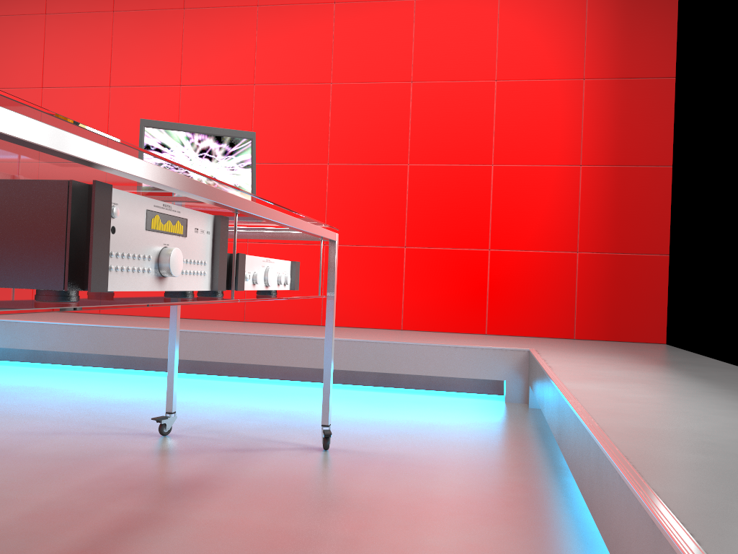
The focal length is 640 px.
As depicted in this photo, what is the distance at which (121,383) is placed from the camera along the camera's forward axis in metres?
3.05

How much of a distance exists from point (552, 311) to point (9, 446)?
9.20ft

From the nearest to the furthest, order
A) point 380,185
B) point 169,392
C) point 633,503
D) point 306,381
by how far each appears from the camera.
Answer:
point 633,503 < point 169,392 < point 306,381 < point 380,185

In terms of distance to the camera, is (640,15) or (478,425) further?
(640,15)

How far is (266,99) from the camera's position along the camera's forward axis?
13.2 ft

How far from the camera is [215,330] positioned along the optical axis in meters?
3.32

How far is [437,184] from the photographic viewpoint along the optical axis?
3.82m

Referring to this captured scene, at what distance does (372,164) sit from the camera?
12.8ft

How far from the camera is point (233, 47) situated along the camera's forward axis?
4068 millimetres

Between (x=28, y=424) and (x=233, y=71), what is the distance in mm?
2638

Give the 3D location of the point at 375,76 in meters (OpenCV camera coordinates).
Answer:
(0.04, -1.22, 3.90)

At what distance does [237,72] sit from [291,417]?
2504 millimetres

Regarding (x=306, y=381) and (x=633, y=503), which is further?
(x=306, y=381)

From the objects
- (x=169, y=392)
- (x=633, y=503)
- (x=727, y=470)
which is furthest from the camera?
(x=169, y=392)

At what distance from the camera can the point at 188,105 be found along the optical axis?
4117 mm

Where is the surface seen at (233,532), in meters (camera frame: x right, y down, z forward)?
(-0.28, 0.52, 1.31)

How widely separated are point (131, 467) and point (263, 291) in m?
0.61

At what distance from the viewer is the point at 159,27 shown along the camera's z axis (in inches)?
164

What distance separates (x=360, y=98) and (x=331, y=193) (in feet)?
1.99

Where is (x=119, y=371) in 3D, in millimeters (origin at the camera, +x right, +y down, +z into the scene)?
(-1329, 504, 3401)

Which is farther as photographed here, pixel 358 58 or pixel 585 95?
pixel 358 58

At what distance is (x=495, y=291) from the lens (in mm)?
3752

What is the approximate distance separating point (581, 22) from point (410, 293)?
1.85m
